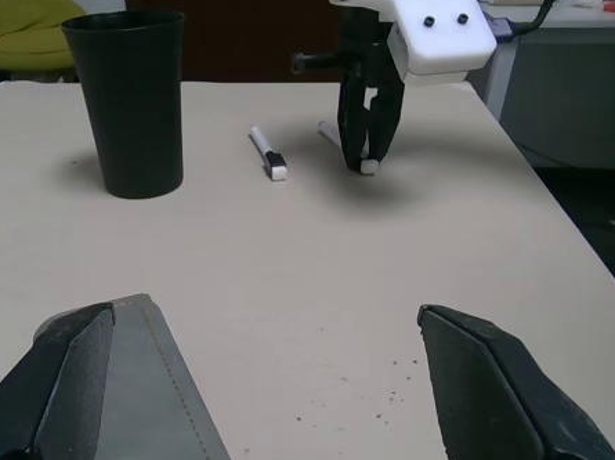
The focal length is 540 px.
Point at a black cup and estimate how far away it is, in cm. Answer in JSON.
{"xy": [127, 53], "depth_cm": 33.4}
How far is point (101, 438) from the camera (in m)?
0.183
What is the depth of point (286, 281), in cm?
30.3
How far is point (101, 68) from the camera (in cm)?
34.1
